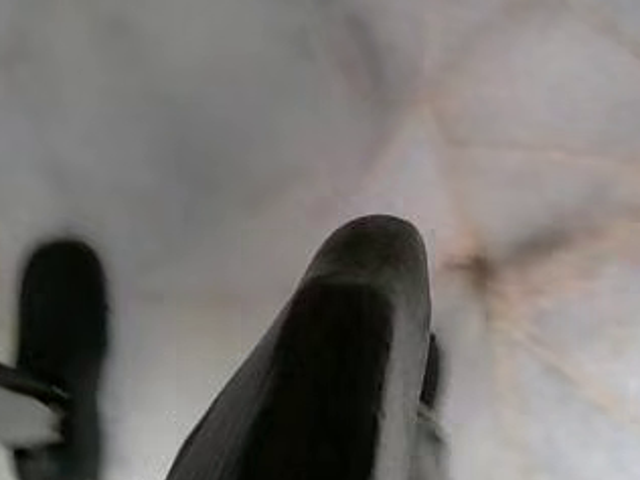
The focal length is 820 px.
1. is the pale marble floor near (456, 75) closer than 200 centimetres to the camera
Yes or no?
Yes.
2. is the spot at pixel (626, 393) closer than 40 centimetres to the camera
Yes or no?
No.
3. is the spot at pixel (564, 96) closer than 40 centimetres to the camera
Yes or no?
No.
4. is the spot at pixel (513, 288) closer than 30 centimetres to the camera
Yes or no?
No.
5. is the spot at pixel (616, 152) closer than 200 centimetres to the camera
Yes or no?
Yes.
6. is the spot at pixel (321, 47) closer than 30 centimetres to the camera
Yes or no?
No.
